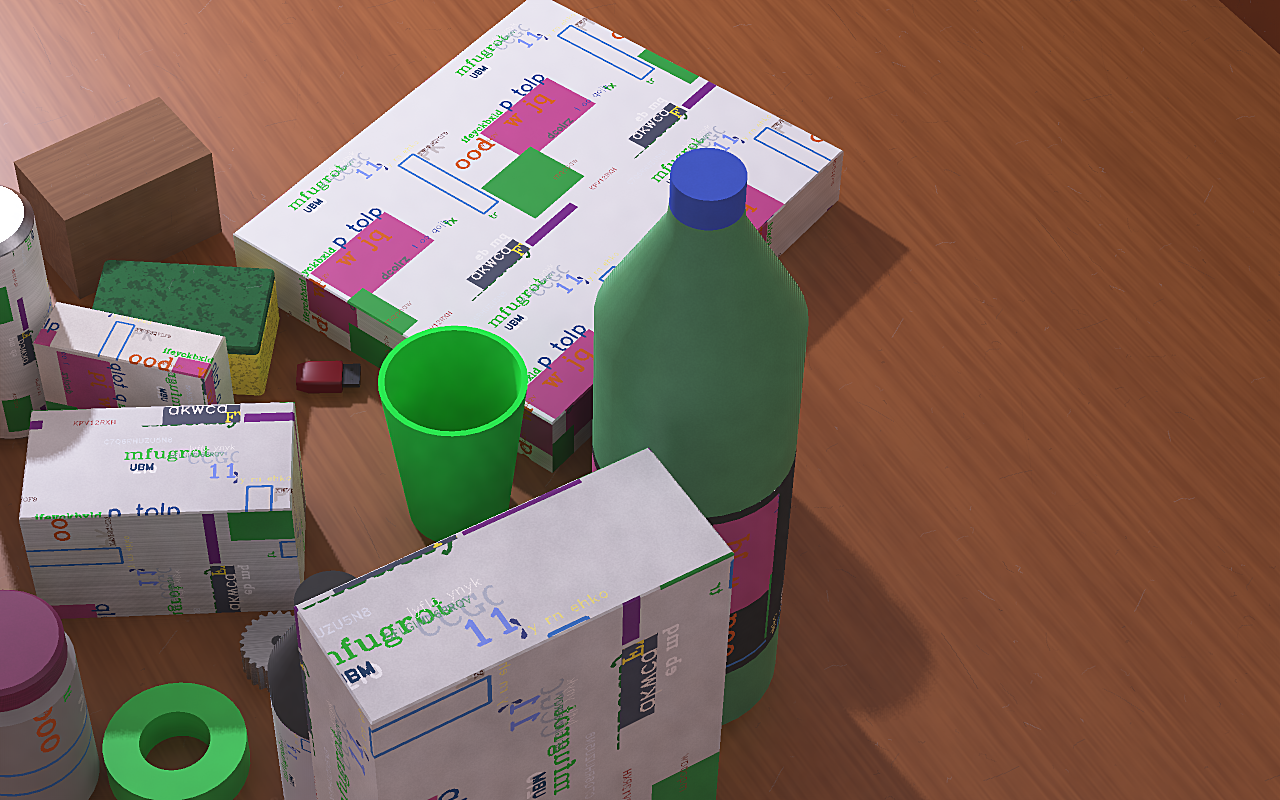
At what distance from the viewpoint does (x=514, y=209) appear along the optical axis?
142.4cm

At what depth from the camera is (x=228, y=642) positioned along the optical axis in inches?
50.29

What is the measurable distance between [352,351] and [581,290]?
0.409 ft

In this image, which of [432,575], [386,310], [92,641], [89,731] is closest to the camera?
[432,575]

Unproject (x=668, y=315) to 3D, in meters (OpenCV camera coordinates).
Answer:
(0.011, -0.033, 1.068)

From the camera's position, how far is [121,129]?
56.27 inches

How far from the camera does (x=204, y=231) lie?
1453 millimetres

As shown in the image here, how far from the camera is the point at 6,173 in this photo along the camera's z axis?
1.49 metres

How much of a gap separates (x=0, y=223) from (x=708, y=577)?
0.42m

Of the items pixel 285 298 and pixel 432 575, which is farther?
pixel 285 298

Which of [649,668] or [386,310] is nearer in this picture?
[649,668]

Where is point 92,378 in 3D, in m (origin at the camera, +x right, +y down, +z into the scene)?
(-0.265, -0.010, 1.309)

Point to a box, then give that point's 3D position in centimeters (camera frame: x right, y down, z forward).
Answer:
(520, 202), at (-6.3, -10.4, 142.7)

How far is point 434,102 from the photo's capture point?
1.48m

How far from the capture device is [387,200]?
142.6 cm

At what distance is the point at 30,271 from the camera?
4.219ft

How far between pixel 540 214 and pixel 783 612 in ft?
0.87

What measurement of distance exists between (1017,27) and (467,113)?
1.125 ft

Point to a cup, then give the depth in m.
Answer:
(454, 398), 1.317 m
